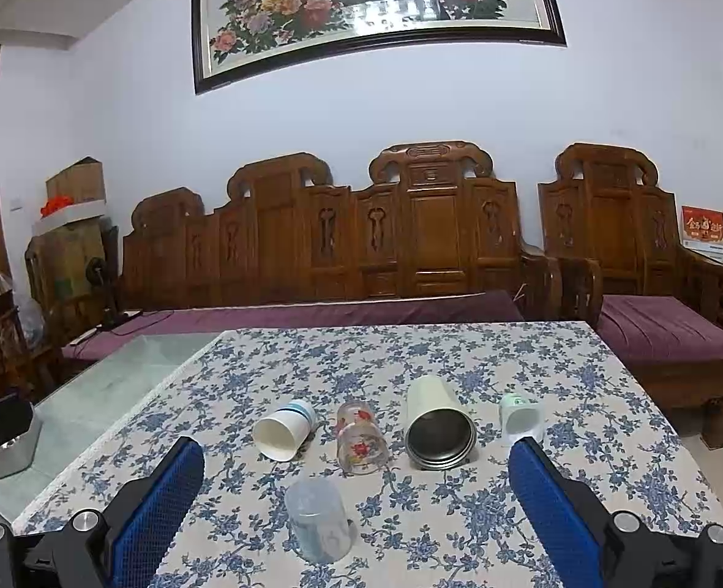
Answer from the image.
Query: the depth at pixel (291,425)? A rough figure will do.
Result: Approx. 0.48 meters
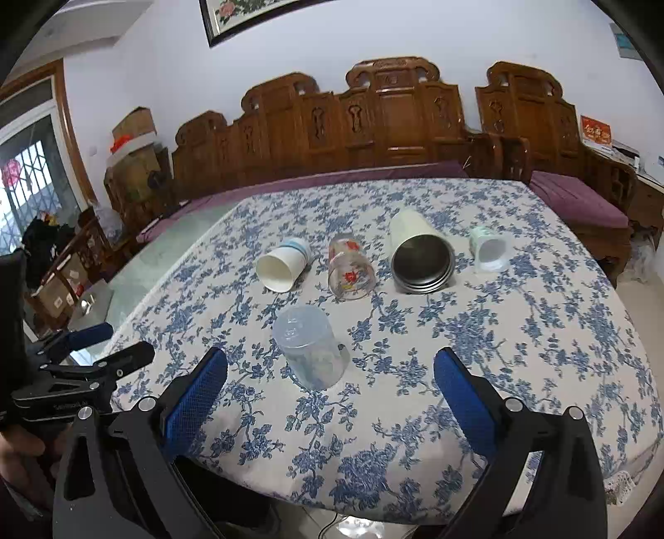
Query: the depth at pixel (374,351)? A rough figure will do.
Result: Approx. 0.29 meters
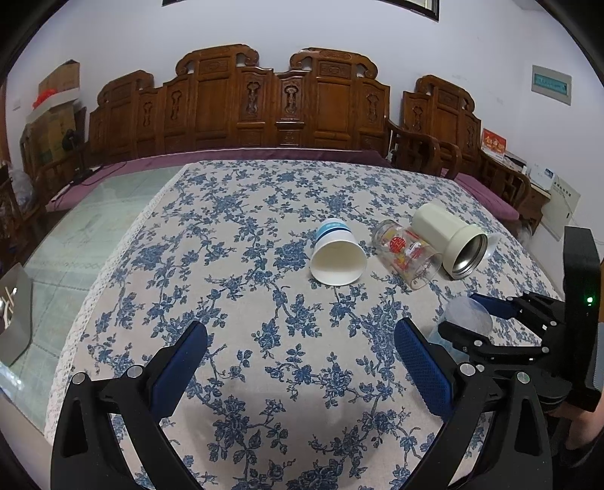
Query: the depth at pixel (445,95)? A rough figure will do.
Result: Approx. 1.06 meters
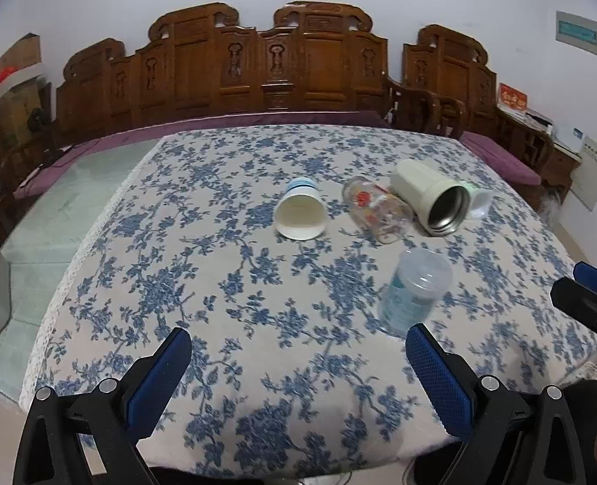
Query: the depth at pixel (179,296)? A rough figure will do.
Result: Approx. 0.29 meters
